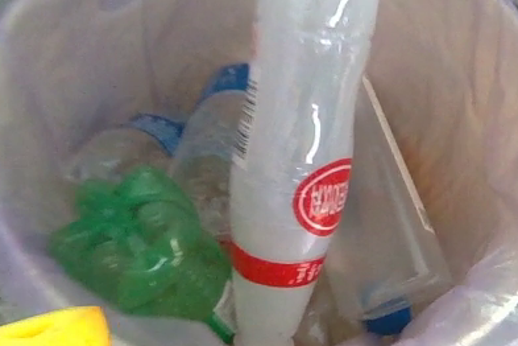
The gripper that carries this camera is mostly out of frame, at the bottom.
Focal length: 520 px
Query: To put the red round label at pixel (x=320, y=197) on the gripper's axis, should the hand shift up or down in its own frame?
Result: Down.
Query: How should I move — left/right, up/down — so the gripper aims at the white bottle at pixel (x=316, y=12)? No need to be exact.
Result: 0 centimetres to the left / 3 centimetres up.
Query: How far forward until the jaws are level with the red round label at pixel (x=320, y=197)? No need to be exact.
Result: 13 centimetres.
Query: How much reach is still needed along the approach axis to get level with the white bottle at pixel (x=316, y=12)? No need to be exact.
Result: 14 centimetres.
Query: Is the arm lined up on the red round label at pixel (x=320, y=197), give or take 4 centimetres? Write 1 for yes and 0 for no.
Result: 0
